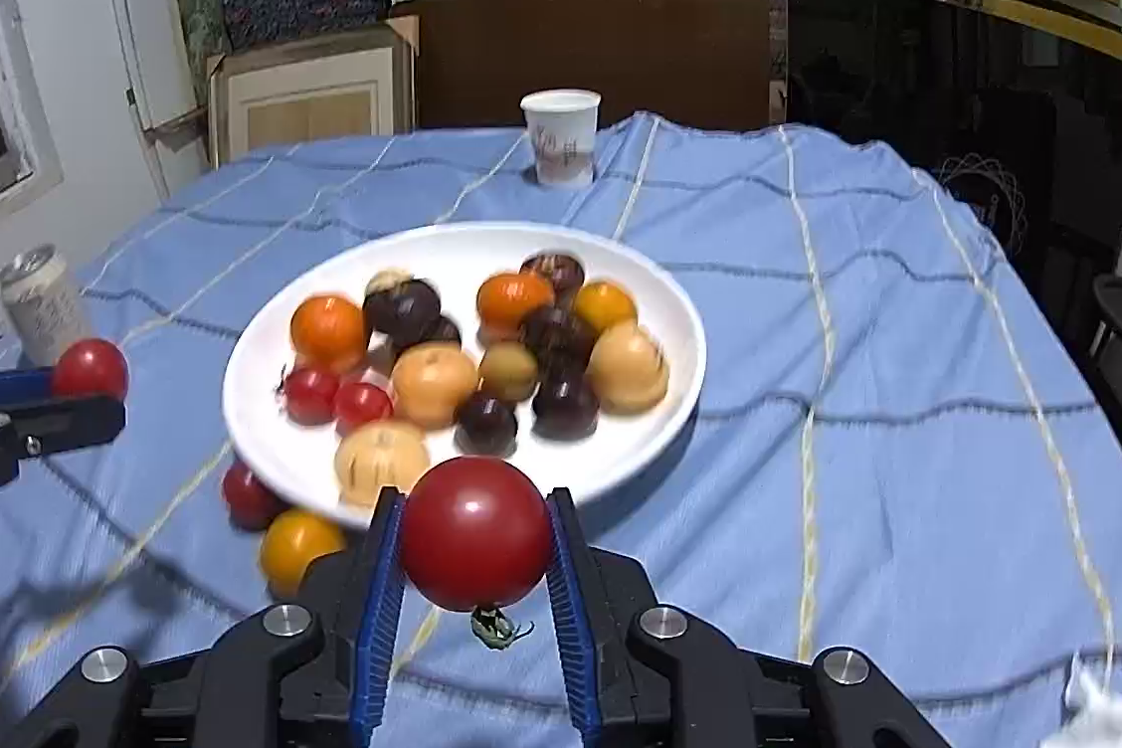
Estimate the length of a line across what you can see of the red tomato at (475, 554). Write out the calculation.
Real size ≈ 2.9 cm
Edge pixels: (475, 457), (475, 607)
Apparent size = 607 - 457 = 150 px
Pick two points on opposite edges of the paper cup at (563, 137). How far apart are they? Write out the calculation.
Real size ≈ 6.0 cm
Edge pixels: (529, 137), (594, 137)
Apparent size = 594 - 529 = 65 px
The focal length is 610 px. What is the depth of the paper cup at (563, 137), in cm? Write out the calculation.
Depth = focal length · real size / apparent size = 610 · 6.0 / 65 = 56.3 cm
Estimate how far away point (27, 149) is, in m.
1.16
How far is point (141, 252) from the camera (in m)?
0.55
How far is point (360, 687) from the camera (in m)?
0.07
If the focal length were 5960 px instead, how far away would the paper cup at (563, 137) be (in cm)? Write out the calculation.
Depth = focal length · real size / apparent size = 5960 · 6.0 / 65 = 550.2 cm
